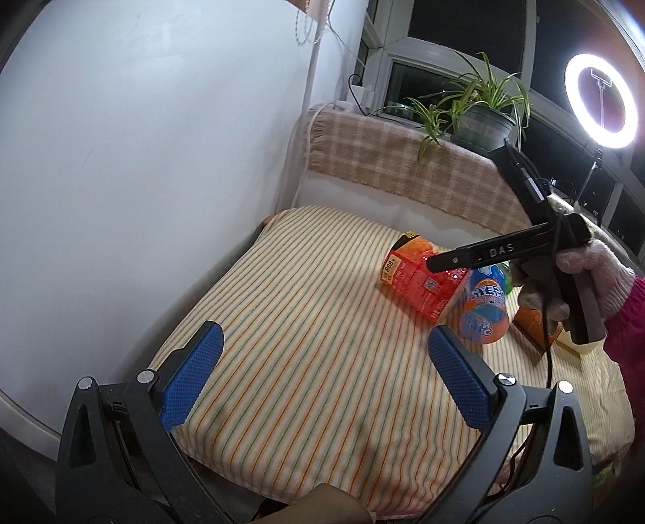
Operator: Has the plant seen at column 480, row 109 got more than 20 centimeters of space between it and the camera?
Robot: Yes
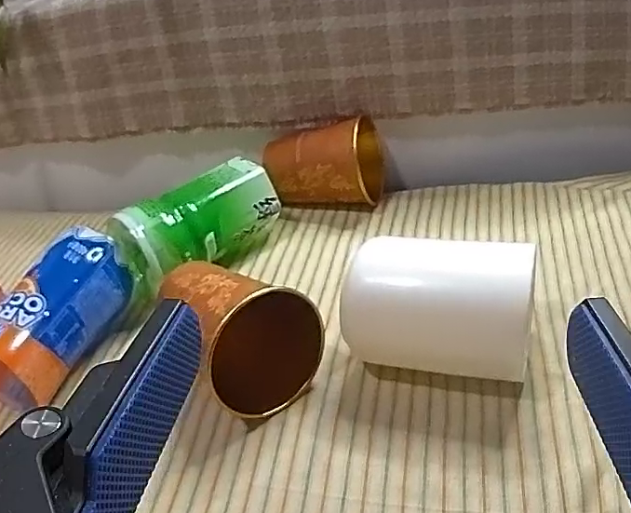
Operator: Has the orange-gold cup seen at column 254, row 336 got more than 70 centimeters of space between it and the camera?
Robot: No
